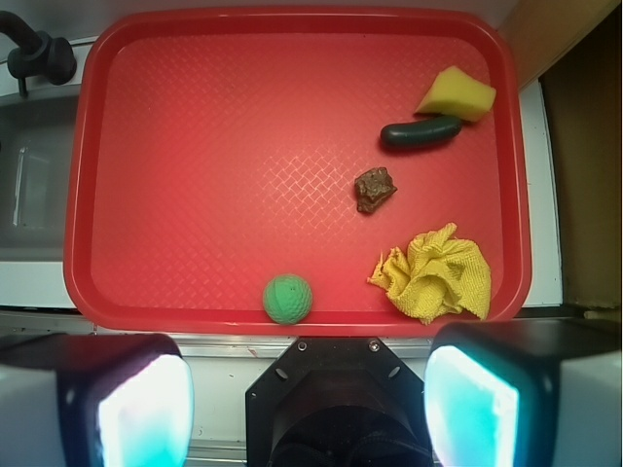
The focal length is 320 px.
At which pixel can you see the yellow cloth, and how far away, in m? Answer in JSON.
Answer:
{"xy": [435, 275], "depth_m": 0.254}

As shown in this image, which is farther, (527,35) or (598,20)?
(527,35)

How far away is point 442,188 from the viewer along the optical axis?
293 mm

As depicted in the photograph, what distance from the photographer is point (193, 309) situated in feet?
0.958

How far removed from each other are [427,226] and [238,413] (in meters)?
0.242

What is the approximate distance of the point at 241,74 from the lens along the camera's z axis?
30.9 centimetres

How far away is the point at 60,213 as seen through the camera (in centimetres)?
30.6

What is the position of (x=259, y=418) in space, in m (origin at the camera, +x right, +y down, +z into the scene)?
(-0.030, 0.151, 0.263)

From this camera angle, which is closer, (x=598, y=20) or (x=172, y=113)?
(x=598, y=20)

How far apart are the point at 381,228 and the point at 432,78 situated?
6.15 inches

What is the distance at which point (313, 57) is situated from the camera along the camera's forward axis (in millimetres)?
308

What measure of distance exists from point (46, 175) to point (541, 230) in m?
0.491

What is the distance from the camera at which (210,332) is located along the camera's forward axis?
278mm

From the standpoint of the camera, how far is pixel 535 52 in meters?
0.252

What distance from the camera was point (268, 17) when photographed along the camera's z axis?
0.980ft

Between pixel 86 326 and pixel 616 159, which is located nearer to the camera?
pixel 616 159

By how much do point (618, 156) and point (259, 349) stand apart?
338 millimetres

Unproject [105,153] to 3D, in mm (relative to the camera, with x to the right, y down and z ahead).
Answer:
(-187, -84, 307)

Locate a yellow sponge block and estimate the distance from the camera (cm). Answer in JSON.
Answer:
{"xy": [456, 93], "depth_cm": 26.6}

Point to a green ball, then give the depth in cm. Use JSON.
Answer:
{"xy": [288, 298], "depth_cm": 25.3}
